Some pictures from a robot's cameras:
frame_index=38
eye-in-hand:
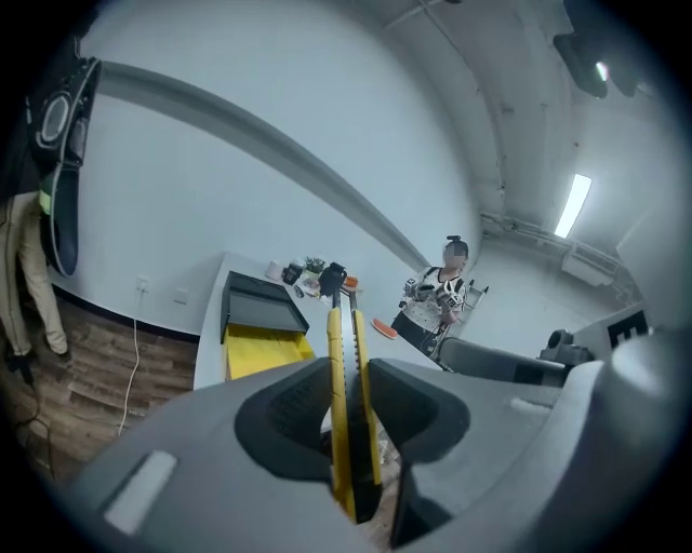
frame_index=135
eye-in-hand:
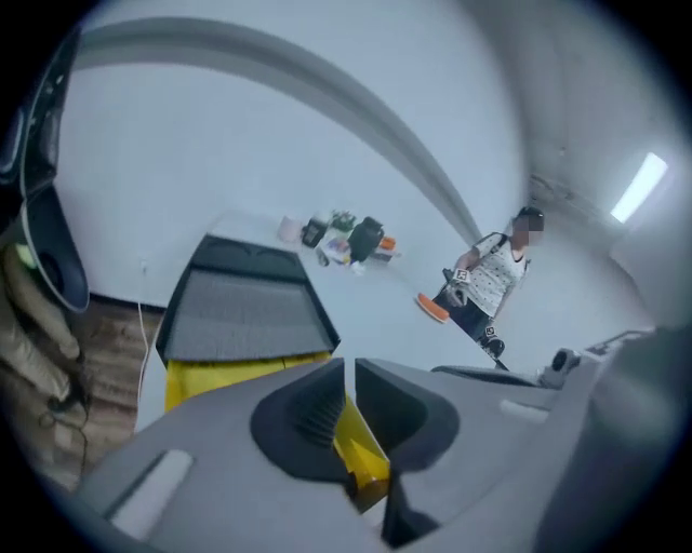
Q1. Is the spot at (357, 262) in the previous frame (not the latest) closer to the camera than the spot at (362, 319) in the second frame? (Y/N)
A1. N

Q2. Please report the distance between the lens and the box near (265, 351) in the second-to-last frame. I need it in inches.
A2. about 13.7 inches

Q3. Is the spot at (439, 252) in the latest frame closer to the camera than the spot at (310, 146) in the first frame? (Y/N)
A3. N

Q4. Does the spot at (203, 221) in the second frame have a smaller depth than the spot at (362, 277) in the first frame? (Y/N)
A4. Y

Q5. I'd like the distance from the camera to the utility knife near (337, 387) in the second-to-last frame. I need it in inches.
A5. about 4.0 inches

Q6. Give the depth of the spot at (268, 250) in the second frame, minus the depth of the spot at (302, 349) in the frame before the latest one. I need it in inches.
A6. -2.8 inches

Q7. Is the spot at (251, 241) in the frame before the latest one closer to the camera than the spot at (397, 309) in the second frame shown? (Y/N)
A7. N

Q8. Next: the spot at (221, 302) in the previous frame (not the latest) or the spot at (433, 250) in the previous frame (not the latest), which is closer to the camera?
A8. the spot at (221, 302) in the previous frame (not the latest)

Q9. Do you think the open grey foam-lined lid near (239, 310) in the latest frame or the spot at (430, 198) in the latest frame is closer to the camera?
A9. the open grey foam-lined lid near (239, 310) in the latest frame

